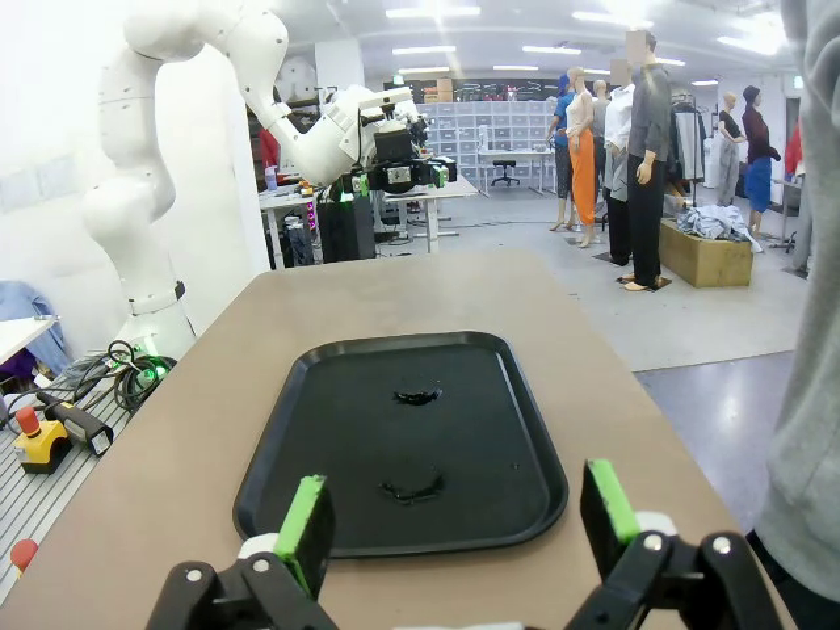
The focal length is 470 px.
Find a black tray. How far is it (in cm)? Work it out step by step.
Location: (339, 425)
Edge pixels: (252, 458), (548, 433)
Apparent size = sqrt((548 - 252)**2 + (458 - 433)**2) = 297 px
Actual size ~ 26.7 cm
Depth = focal length * actual size / apparent size = 470 * 26.7 / 297 = 42.3 cm
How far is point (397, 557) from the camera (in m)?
0.305
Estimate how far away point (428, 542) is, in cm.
31.5
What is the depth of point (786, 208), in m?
3.884
